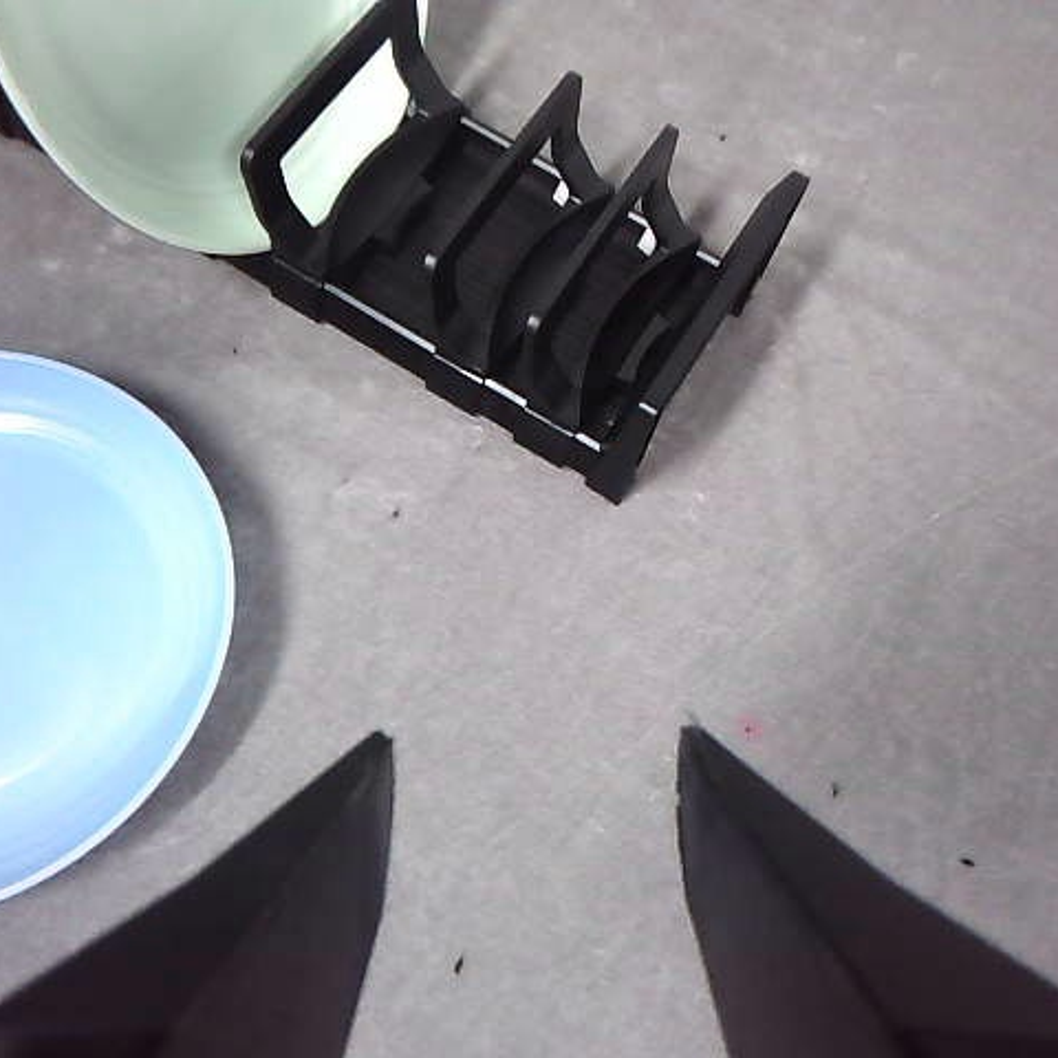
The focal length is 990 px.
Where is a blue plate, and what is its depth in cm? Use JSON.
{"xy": [23, 596], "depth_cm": 36.0}
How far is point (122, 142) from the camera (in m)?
0.354
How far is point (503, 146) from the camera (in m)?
0.431
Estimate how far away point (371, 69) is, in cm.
41.1
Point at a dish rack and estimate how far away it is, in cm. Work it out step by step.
Position in the image: (552, 298)
Opposite edges: (297, 88), (709, 339)
Size in pixels = √((709 − 297)² + (339 − 88)²) = 482 px
Actual size ≈ 17.5 cm
Depth = focal length × actual size ÷ size in pixels = 990 × 17.5 ÷ 482 = 35.9 cm
